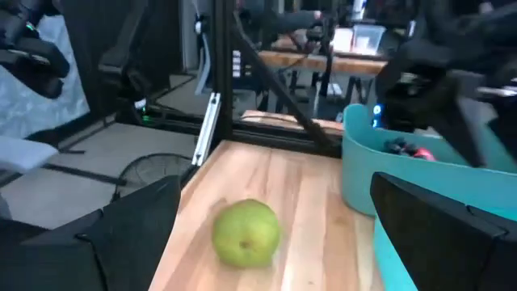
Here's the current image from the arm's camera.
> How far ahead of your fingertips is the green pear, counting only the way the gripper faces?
Approx. 13.8 cm
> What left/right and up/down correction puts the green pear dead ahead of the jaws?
2.2 cm to the left / 13.5 cm down
